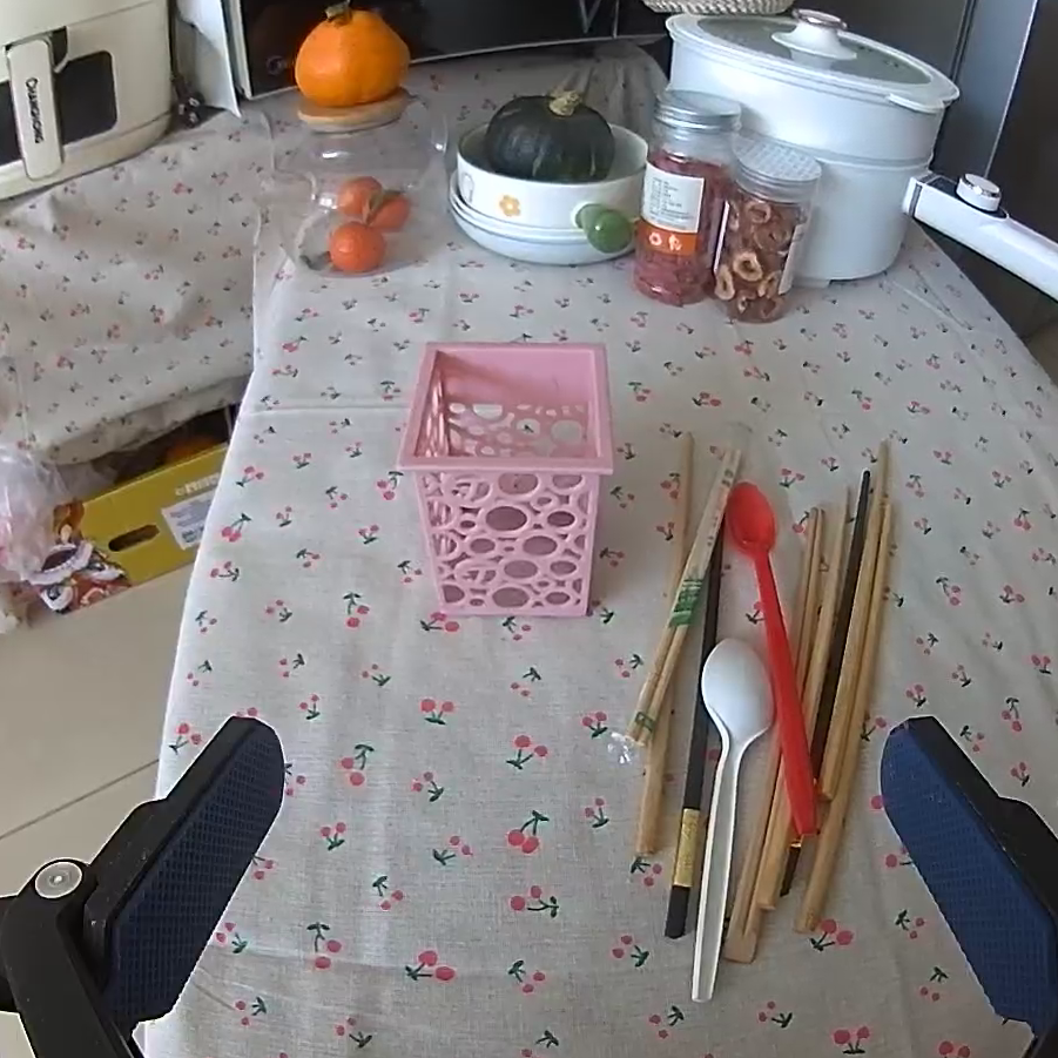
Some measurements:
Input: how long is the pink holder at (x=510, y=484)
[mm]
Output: close to 119 millimetres
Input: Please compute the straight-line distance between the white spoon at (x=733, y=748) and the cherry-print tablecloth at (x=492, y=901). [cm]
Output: I'd say 11.4 centimetres.
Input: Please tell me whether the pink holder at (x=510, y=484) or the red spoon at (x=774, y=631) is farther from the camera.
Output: The red spoon is further away.
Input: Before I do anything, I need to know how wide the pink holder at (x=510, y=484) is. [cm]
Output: That'd be about 6.9 centimetres.
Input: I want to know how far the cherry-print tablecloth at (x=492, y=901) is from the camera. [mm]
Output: The camera is 239 millimetres from the cherry-print tablecloth at (x=492, y=901).
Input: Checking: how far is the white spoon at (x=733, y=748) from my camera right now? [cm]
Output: Roughly 28.2 centimetres from the viewpoint.
